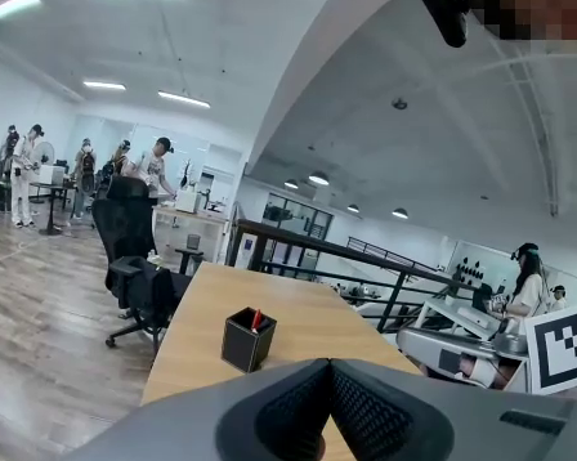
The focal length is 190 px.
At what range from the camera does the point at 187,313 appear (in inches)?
22.54

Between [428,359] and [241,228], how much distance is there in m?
1.190

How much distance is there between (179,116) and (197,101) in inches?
46.65

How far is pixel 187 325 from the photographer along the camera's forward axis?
1.701 ft

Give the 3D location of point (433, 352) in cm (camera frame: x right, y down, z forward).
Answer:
(11.7, 10.0, 11.2)

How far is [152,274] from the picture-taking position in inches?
38.48

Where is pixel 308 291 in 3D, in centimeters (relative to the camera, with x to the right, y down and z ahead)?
(10.8, 35.2, 108.3)

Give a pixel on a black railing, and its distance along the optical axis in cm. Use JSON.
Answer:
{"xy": [348, 255], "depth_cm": 144.3}

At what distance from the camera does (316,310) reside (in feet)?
2.753

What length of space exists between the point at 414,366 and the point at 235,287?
0.820m

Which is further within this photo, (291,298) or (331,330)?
(291,298)

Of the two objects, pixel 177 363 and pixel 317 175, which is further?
pixel 317 175

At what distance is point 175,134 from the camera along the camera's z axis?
4901 mm

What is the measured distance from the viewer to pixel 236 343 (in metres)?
0.401

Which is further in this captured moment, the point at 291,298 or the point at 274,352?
the point at 291,298

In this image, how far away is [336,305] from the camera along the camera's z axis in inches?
37.78

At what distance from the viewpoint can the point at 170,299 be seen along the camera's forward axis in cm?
108.7

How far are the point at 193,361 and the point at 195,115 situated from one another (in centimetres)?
600.2
